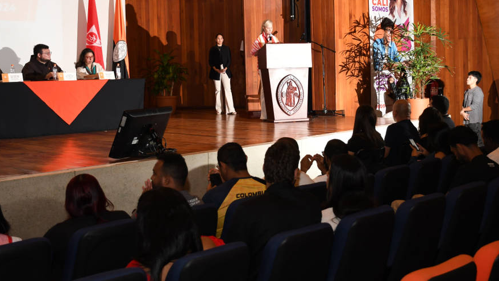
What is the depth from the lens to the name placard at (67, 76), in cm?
574.6
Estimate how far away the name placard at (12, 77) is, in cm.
539.8
